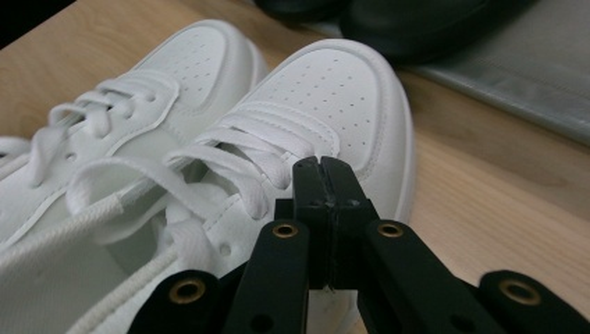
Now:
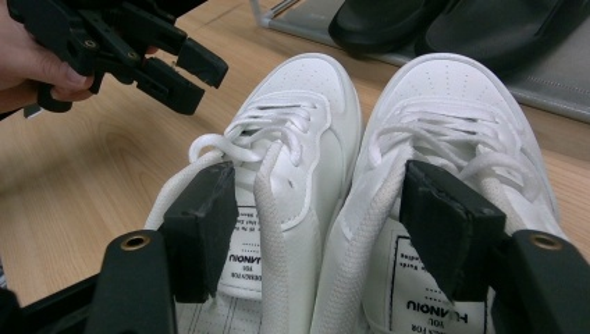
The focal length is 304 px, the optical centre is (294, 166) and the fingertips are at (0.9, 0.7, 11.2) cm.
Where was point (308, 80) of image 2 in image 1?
[185, 57]
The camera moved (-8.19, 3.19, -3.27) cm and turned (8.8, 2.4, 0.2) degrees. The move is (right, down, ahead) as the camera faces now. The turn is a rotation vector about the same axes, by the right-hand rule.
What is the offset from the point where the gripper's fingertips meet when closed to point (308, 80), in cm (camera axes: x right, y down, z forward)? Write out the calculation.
Match in image 1: (185, 57)
Lens distortion: small
Without the rotation = (185, 57) rotated by (-8.8, -2.4, -0.2) degrees = (175, 106)
Parallax in x = 175 - 308 = -133 px
Pixels from centre = 175 - 294 = -119 px
Depth = (focal length × move right - pixels from centre × move ahead) / parallax = (304 × (-8.19) - (-119) × (-3.27)) / (-133) = (-2489.76 - 389.13) / (-133) = -2878.89 / (-133) = 21.6 cm
Right of the camera = (x - centre x) × depth / focal length = (308 - 294) × 21.6 / 304 = 1.0 cm
Down from the camera = (y - centre y) × depth / focal length = (80 - 166) × 21.6 / 304 = -6.1 cm
Offset = (right, down, depth) - fingertips = (1.0, -6.1, 21.6) - (0.9, 0.7, 11.2) = (0.1, -6.8, 10.4) cm
Between the fingers? no
